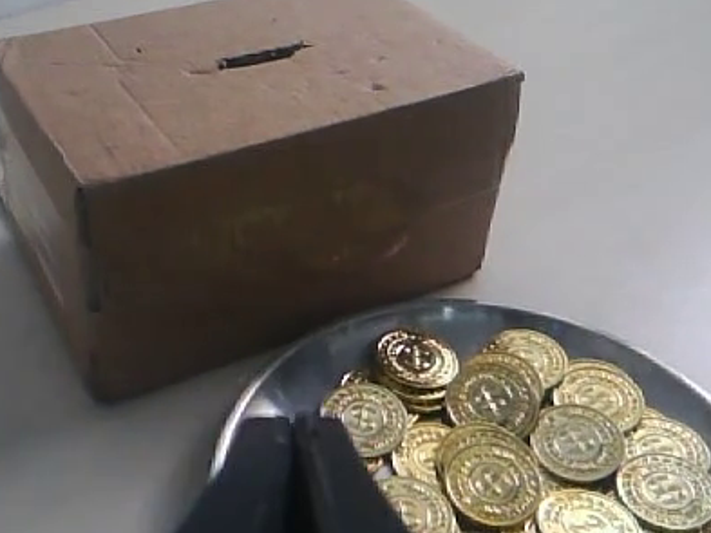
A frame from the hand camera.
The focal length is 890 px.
I'm trying to tell which is farther from the camera, the spot at (37, 53) or the spot at (673, 228).
=> The spot at (673, 228).
I'm trying to tell which is farther from the camera, the spot at (176, 121) or the spot at (208, 31).
=> The spot at (208, 31).
I'm trying to tell which is farther from the camera, the spot at (58, 452) or the spot at (469, 273).
=> The spot at (469, 273).
What distance separates the spot at (143, 156) from the camera?
=> Around 30.9 cm.
Please compute the straight-line distance between the spot at (469, 273) and the spot at (58, 452).
=> Around 20.8 cm.
How far from the spot at (143, 156) is the spot at (176, 121)?
=> Around 2.8 cm.
